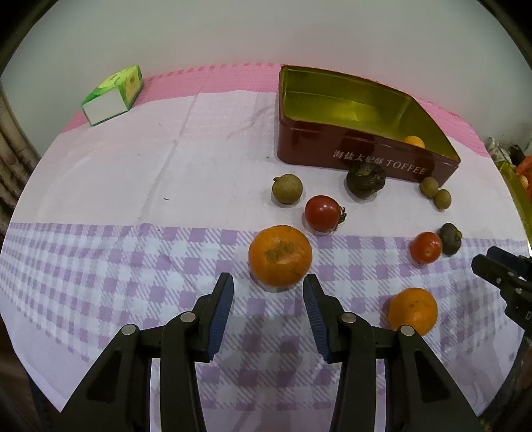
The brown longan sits 16.1 cm from the camera.
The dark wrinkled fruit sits 16.6 cm from the camera.
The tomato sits 14.8 cm from the camera.
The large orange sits 12.2 cm from the camera.
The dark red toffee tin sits 18.2 cm from the camera.
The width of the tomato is 3.1 cm.
